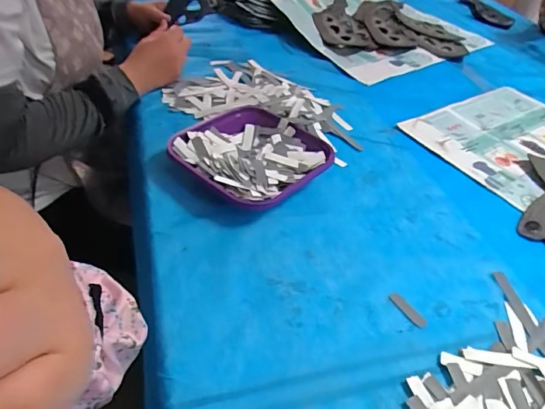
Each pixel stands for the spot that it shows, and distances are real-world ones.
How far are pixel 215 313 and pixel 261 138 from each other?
11.79 inches

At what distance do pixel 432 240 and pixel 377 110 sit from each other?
13.06 inches

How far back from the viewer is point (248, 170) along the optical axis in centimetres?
56.8

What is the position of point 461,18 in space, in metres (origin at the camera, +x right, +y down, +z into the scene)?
(0.553, -0.544, 1.268)

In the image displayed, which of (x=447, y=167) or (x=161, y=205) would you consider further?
(x=447, y=167)

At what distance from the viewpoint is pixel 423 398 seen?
0.391m

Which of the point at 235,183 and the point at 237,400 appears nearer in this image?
the point at 237,400

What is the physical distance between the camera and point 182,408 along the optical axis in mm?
368

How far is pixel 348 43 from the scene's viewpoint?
3.214ft

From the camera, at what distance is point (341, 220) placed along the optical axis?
561mm

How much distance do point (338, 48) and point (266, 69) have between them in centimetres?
19.2

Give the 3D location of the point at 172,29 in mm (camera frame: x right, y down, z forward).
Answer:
(-165, -290, 717)

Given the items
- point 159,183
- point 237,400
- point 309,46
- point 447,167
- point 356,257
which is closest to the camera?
point 237,400

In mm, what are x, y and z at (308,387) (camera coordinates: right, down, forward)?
(33, 166, 393)

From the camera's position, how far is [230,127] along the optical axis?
0.646 m

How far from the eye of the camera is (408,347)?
17.09 inches

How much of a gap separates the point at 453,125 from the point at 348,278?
0.439 m

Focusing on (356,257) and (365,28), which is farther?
(365,28)

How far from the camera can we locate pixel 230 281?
47.0cm

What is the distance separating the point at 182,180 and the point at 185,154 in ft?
0.136

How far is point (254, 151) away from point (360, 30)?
584mm

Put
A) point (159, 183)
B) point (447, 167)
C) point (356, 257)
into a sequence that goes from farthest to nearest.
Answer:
point (447, 167) > point (159, 183) > point (356, 257)

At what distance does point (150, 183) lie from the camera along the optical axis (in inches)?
22.44
